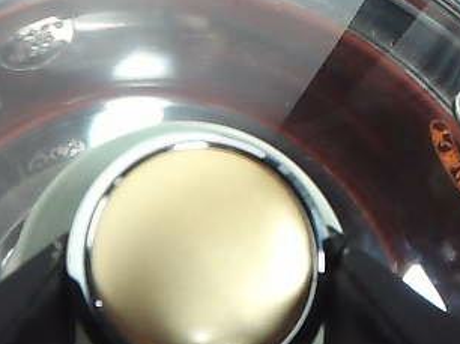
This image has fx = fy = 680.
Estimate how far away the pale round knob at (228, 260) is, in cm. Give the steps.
Real span ≈ 3.6 cm
Edges: (90, 260), (313, 260)
Apparent span = 313 - 90 = 223 px
Depth = focal length × real span / apparent span = 680 × 3.6 / 223 = 11.0 cm
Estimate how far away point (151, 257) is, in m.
0.109
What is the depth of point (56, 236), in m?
0.138
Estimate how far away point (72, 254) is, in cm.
11.3
